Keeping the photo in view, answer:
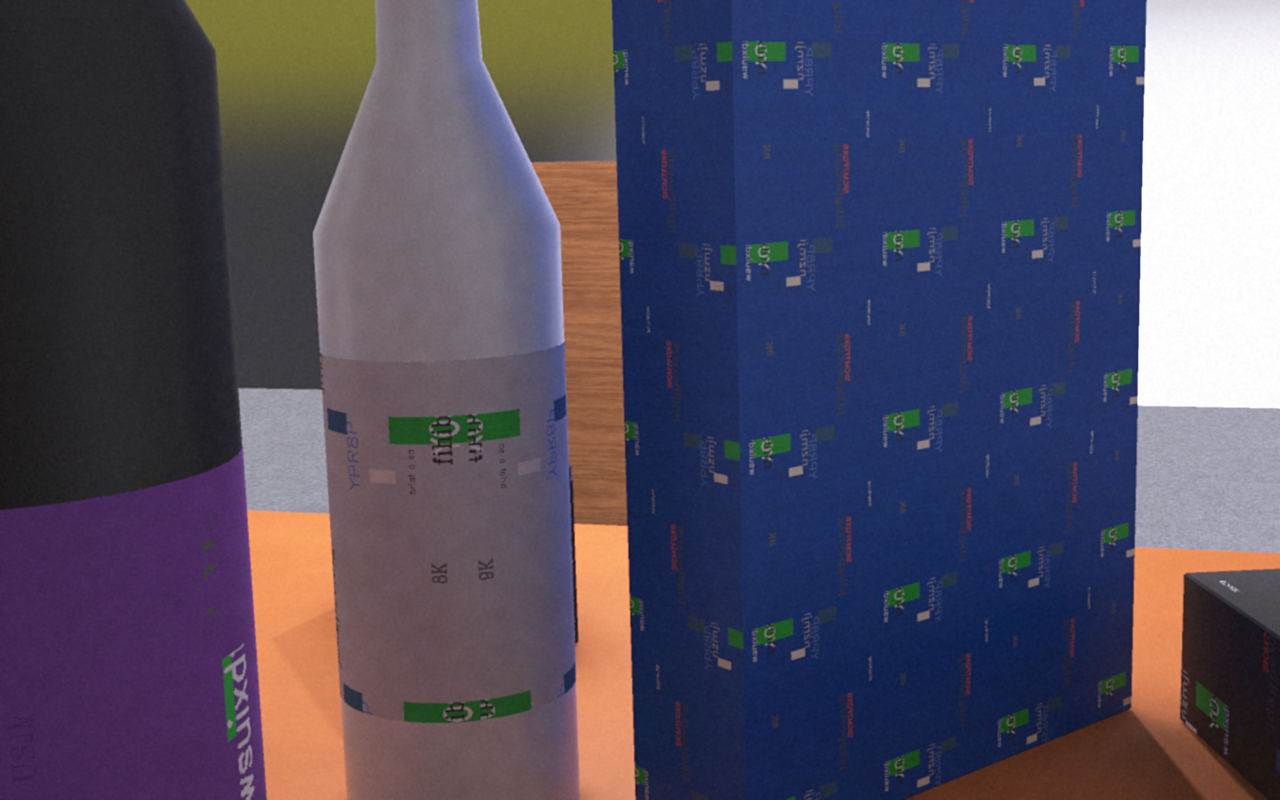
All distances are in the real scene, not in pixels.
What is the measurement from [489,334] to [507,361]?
0.010m

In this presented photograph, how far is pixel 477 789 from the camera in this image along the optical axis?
50.6 cm

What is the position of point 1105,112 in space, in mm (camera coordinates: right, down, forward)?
(157, -97, 560)

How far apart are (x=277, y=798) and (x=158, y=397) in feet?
0.945

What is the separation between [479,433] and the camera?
490 millimetres

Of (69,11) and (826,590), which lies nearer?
(69,11)

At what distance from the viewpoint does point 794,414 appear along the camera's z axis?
0.483 meters

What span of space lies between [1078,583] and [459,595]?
22.3cm

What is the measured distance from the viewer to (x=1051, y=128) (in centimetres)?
54.3

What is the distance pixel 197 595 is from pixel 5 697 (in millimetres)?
38

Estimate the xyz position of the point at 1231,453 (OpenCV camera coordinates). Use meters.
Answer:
(1.440, 0.130, 4.053)

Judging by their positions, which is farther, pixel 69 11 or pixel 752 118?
pixel 752 118

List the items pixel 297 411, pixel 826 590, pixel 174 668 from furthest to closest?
pixel 297 411, pixel 826 590, pixel 174 668

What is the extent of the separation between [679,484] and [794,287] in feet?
0.223

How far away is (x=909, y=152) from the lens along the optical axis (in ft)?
1.646

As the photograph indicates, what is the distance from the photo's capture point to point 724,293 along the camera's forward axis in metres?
0.468

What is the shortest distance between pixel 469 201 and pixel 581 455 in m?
1.852

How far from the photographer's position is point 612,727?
0.606m

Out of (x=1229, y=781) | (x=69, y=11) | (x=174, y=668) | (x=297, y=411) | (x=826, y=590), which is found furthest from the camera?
(x=297, y=411)

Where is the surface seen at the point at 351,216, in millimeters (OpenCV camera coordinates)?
(-84, -54, 487)

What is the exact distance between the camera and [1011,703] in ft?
1.848

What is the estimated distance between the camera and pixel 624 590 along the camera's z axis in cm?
78.4
